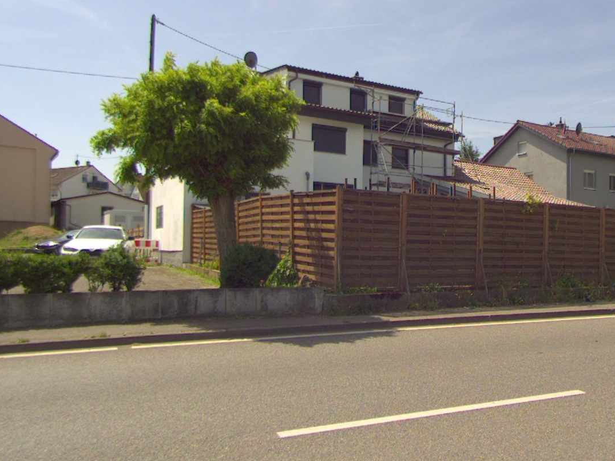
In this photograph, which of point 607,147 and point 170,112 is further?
point 607,147

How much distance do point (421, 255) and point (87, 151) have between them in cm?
611

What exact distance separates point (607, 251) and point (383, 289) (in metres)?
6.56

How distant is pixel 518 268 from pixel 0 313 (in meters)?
9.46

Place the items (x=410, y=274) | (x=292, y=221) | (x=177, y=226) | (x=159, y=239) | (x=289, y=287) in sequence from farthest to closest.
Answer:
(x=159, y=239) → (x=177, y=226) → (x=292, y=221) → (x=410, y=274) → (x=289, y=287)

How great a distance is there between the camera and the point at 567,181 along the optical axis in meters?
36.7

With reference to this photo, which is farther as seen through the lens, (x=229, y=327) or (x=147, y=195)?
(x=147, y=195)

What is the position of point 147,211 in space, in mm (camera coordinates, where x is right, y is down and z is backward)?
(-7089, -820, -26745)

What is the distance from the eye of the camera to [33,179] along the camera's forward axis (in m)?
51.1

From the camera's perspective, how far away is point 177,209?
20.8 m

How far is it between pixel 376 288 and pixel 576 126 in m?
36.2

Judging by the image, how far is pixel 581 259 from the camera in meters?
12.5

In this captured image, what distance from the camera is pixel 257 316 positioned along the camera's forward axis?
9162 mm

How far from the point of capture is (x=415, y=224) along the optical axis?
427 inches

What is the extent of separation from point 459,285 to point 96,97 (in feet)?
24.0

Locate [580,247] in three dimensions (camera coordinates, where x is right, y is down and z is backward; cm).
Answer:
(645, 39, -1255)

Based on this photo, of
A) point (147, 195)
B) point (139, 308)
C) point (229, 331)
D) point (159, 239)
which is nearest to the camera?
point (229, 331)

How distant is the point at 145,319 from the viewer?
8824 millimetres

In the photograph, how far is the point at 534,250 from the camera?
12.0 meters

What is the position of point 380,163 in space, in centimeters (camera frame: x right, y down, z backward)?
(384, -334, -2911)

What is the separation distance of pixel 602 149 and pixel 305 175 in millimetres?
26226

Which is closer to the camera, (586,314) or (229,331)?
(229,331)

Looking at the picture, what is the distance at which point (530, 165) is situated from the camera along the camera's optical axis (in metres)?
39.4
